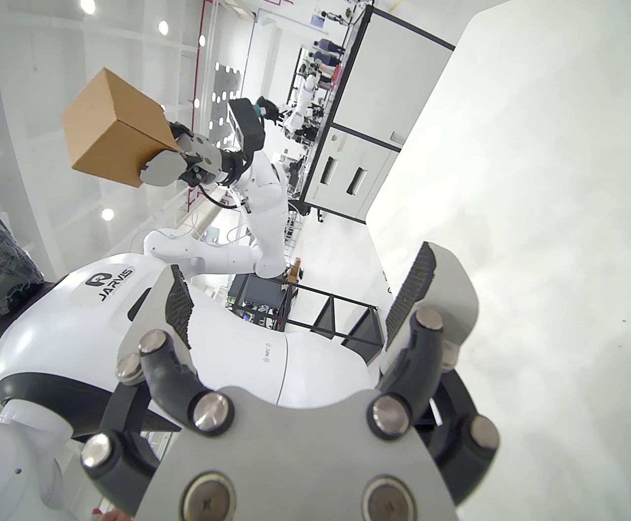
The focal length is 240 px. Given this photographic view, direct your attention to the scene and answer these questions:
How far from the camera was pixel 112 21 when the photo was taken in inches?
127.66

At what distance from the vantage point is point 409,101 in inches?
32.44

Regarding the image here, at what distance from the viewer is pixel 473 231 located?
365mm

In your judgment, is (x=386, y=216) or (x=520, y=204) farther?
(x=386, y=216)

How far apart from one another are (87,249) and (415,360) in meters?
5.560

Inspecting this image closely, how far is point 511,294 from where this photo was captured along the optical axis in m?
0.279

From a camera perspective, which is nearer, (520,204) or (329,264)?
(520,204)

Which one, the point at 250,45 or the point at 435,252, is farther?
the point at 250,45

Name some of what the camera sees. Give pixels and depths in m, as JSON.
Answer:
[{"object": "carton", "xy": [111, 131], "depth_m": 0.220}]

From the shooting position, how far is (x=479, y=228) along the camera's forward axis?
356mm

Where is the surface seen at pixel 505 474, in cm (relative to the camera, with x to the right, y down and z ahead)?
(20.6, 23.8, 21.4)

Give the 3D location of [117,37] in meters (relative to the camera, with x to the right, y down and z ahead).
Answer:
(-3.080, -3.385, 3.447)

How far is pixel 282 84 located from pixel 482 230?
6.784m

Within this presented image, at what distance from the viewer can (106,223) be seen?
4227mm

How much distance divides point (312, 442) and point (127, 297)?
0.410 metres

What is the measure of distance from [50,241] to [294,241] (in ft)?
14.099

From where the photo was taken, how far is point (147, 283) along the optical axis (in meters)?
0.393

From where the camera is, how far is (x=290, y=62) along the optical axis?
17.843 ft
